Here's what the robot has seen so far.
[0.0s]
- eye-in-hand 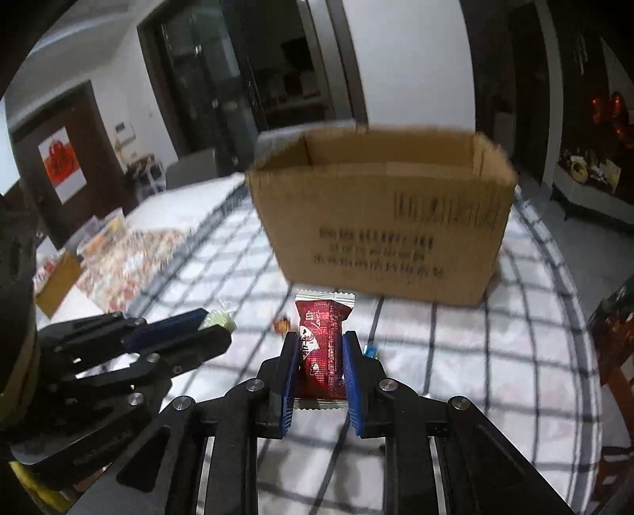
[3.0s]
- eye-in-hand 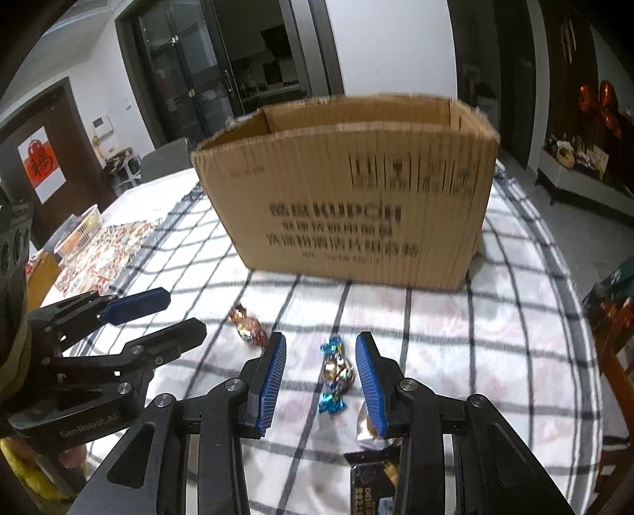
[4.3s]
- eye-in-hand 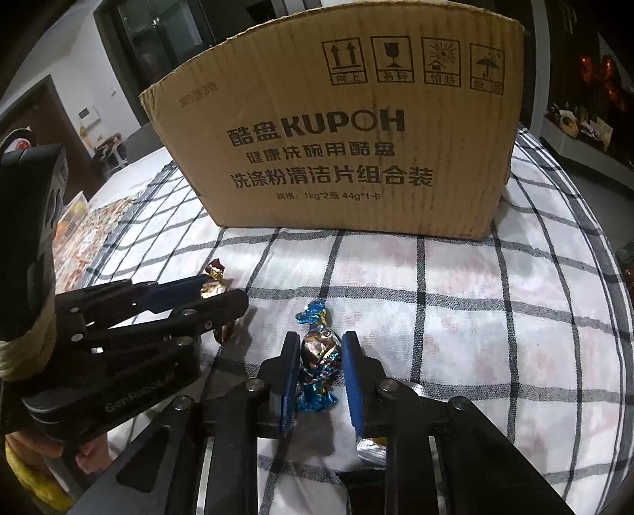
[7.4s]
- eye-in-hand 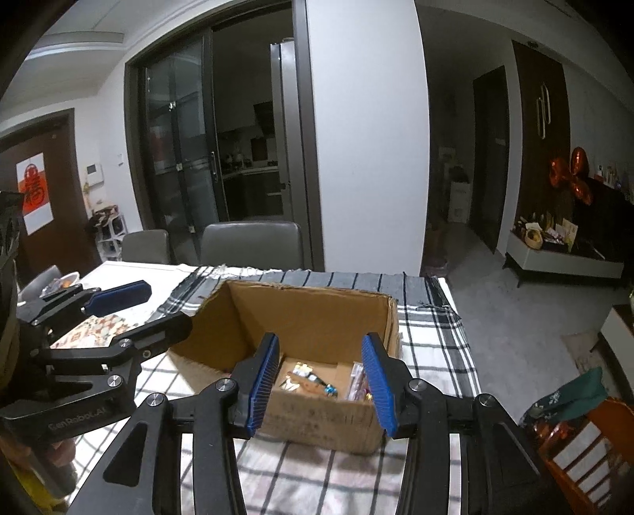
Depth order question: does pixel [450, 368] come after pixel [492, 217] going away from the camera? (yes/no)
no
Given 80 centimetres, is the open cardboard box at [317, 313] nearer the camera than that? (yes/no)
yes
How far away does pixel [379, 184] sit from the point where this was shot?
Seen from the camera, pixel [379, 184] lies at a depth of 120.5 centimetres.
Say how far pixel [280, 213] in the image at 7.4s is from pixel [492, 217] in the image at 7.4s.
The vector from pixel [280, 213] in the image at 7.4s to pixel [492, 217] in the image at 7.4s has a length of 280.7 centimetres.
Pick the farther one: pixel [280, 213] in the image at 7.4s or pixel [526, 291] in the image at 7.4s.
Of pixel [280, 213] in the image at 7.4s and pixel [526, 291] in the image at 7.4s, the more distant from the viewpoint is pixel [280, 213] in the image at 7.4s.
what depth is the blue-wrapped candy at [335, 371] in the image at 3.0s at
From where the picture was taken, the blue-wrapped candy at [335, 371] in the image at 3.0s is about 16.8 centimetres away.
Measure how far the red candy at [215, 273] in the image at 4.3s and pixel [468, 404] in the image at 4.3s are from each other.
The vector from the red candy at [215, 273] in the image at 4.3s to pixel [468, 404] in the image at 4.3s has a length of 17.1 centimetres.
